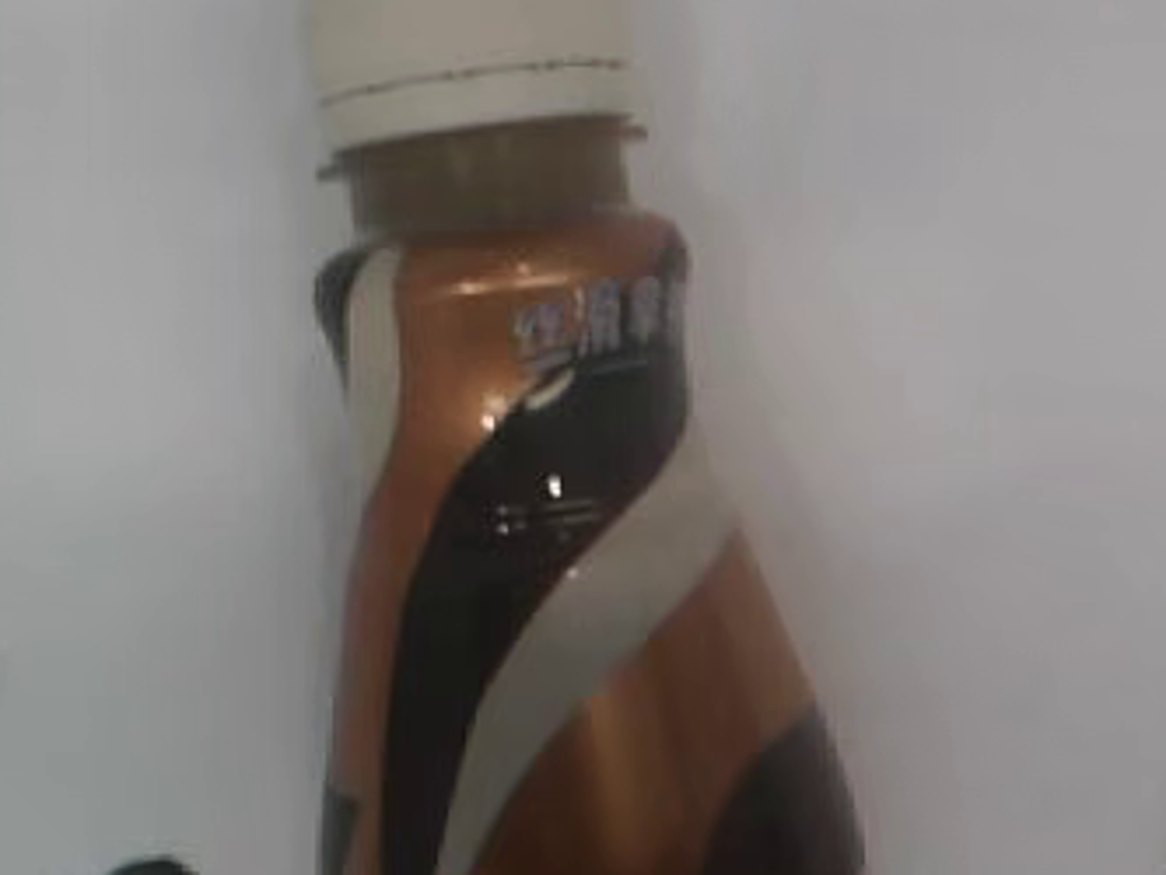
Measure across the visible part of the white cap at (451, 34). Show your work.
Real size ≈ 3.0 cm
Endpoints: (308, 52), (624, 13)
Apparent size = √((624 - 308)² + (52 - 13)²) = 318 px
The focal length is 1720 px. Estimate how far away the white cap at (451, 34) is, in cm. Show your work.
Distance = focal length · real size / apparent size = 1720 · 3.0 / 318 = 16.2 cm
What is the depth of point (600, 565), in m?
0.156
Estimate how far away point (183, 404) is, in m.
0.199
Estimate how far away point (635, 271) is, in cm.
15.8
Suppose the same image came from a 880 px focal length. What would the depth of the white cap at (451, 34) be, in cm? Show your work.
Distance = focal length · real size / apparent size = 880 · 3.0 / 318 = 8.3 cm
